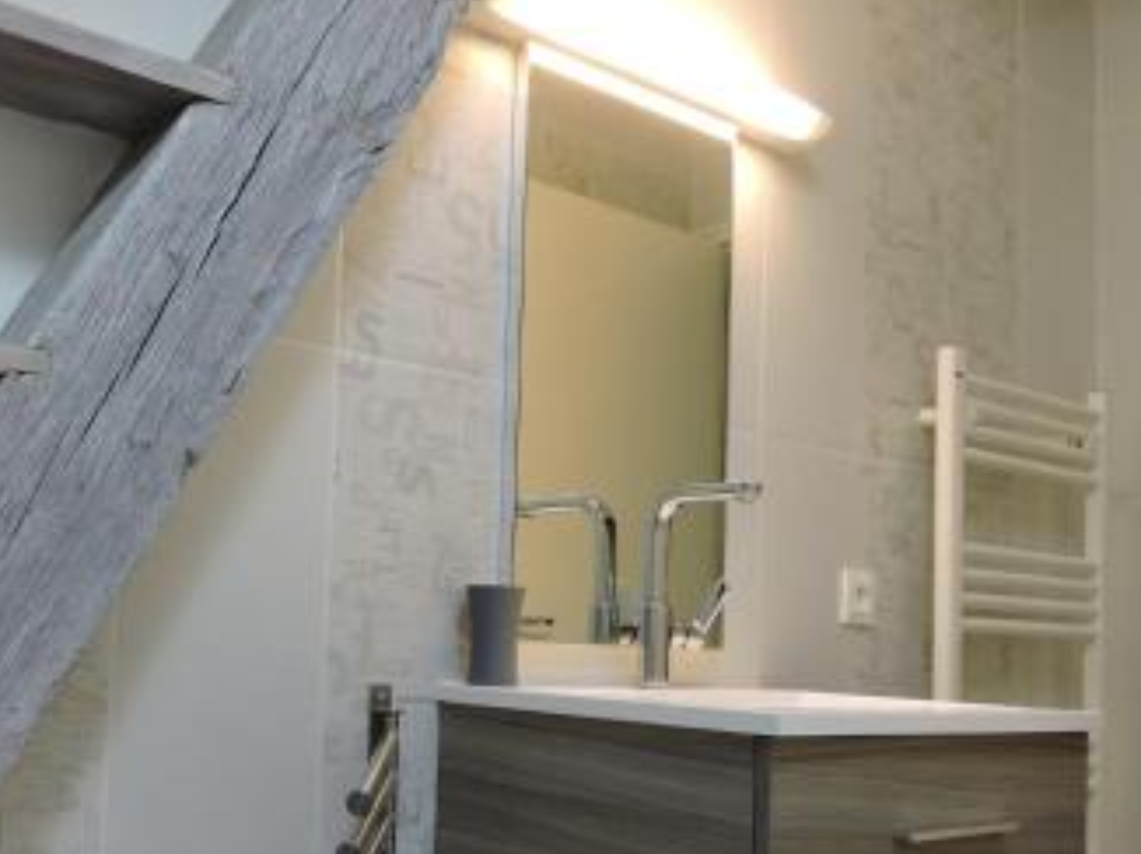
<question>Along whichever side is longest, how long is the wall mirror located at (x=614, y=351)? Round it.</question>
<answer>2 feet</answer>
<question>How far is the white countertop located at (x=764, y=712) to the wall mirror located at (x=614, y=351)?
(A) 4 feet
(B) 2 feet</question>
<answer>B</answer>
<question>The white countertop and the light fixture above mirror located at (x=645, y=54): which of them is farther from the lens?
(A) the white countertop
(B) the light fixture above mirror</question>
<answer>B</answer>
